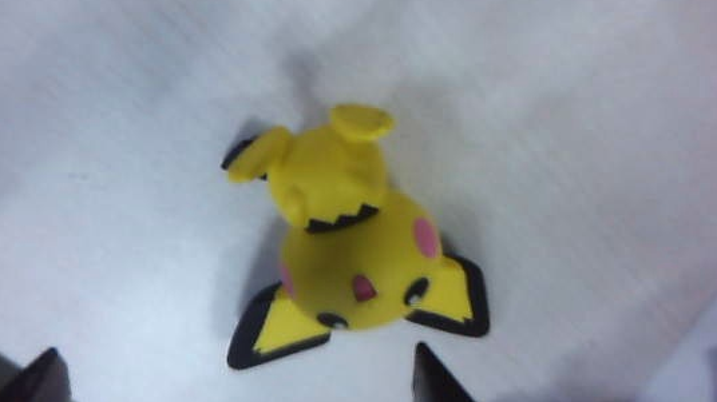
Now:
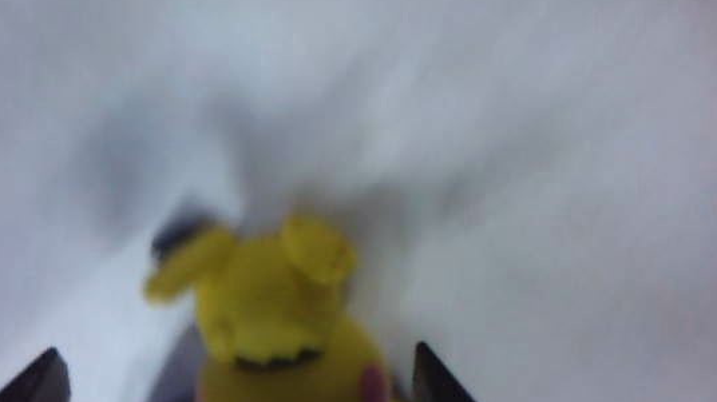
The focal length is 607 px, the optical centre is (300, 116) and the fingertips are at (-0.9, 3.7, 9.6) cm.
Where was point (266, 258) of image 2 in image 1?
[323, 140]
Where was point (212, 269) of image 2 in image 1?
[279, 155]
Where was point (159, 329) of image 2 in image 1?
[245, 225]
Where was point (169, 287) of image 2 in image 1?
[246, 173]
